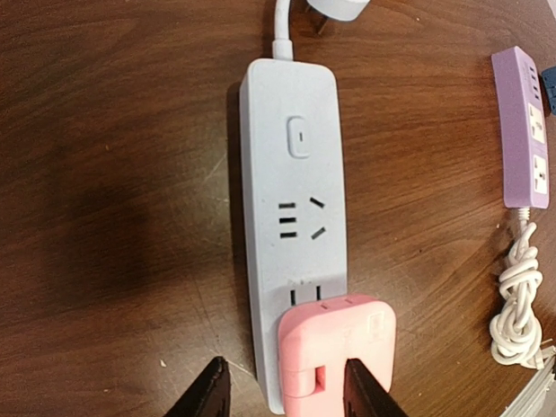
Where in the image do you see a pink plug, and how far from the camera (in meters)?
(337, 351), 0.120 meters

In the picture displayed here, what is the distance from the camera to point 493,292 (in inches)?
8.86

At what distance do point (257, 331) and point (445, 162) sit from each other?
0.175m

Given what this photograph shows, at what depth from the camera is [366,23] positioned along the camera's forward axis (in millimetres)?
177

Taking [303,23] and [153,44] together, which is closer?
[153,44]

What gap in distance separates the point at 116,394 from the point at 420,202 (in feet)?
0.729

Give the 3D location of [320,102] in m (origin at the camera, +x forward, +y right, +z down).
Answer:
(0.134, 0.019, -0.049)

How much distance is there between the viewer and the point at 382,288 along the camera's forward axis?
0.180 meters

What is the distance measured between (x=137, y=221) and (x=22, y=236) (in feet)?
0.212

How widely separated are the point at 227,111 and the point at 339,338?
121mm

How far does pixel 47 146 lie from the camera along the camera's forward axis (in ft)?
0.389

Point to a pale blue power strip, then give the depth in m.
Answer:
[289, 216], 0.130 m

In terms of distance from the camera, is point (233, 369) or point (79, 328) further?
point (233, 369)

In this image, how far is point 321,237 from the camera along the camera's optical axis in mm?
135

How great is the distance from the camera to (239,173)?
0.151m

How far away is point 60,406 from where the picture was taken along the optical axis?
11.6cm

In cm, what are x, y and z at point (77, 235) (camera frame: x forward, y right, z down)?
(12.5, -9.7, 1.3)

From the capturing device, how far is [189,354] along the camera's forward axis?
0.142 metres
